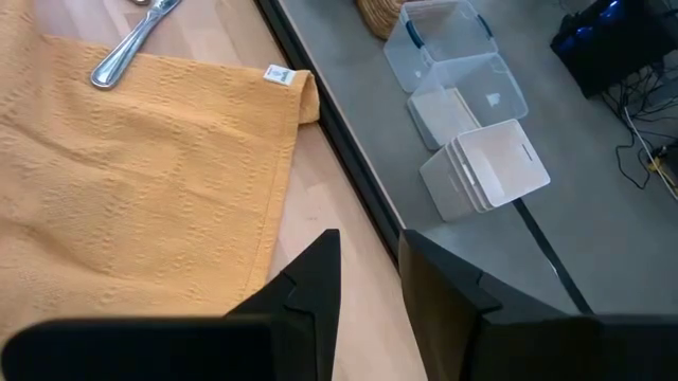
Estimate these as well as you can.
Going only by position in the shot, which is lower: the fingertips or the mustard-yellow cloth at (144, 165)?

the fingertips

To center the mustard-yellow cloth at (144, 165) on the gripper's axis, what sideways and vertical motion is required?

left by 183 mm / down by 32 mm

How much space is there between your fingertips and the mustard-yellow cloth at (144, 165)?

271 mm

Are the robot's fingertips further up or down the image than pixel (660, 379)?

up

